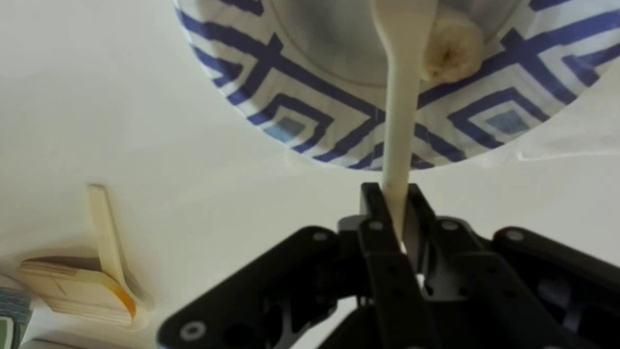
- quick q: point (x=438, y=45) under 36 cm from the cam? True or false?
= true
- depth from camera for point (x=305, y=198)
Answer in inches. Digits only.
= 8.8
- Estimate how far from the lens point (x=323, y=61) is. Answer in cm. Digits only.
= 16.1
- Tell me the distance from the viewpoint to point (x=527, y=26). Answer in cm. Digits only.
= 14.1
